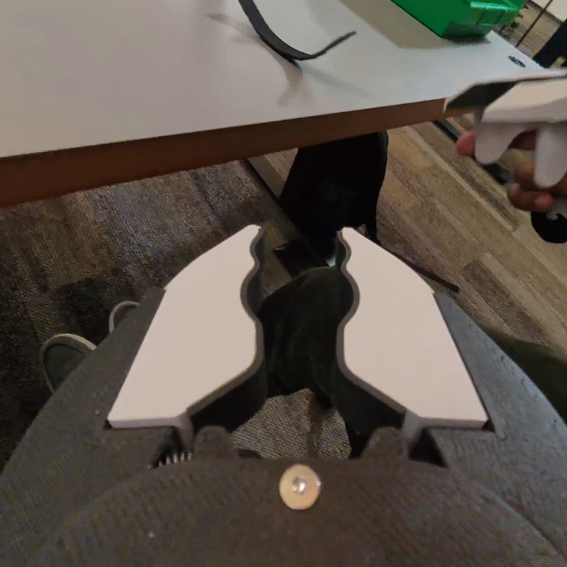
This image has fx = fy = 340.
Can you tell how far the shoe at <64, 355> is from the camera? Use inches. No need to be exact. Don't use digits.
Twenty-eight inches.
Camera distance of the grey table at <77, 28>? Use inches. No need to be exact. Don't use digits.
Nine inches.
In the actual world, the shoe at <64, 355> is how far from the spot at <43, 87>? Use inches. No need to be exact. Don't use digits.
Twenty-five inches.
How far from the camera would you say the black strap at <278, 43> is? Use inches. No need to be exact. Don't use digits.
Twelve inches.
3 inches — is the spot at <43, 87> closer than that to the camera?
Nope.
Depth estimate for the spot at <364, 317>, please. Use inches. No need to be exact. Don't use digits.
Three inches.
What's the depth of the spot at <289, 77> in this frame? Use inches. No need to be exact. Don't use digits.
Eleven inches.
